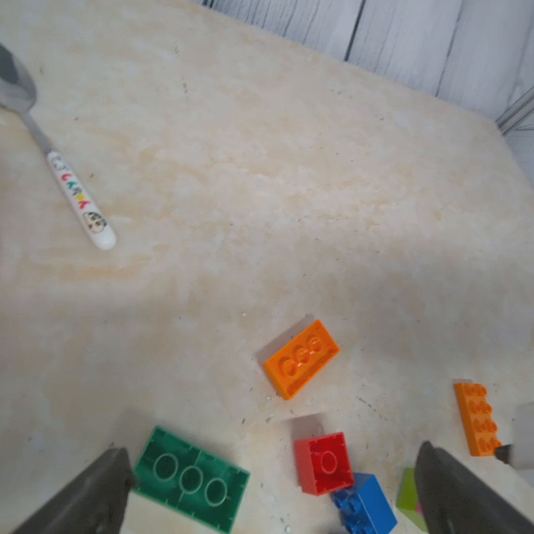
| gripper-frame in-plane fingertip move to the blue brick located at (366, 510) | Right: 6.4 cm, down: 12.2 cm |
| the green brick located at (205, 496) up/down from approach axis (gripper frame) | Down: 9.3 cm |
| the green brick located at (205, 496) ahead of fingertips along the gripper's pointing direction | 4.3 cm |
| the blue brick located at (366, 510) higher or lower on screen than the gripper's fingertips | Lower |
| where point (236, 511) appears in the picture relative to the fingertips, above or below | Below |
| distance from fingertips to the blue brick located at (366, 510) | 14.7 cm |
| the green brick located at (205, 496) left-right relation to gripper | Left |
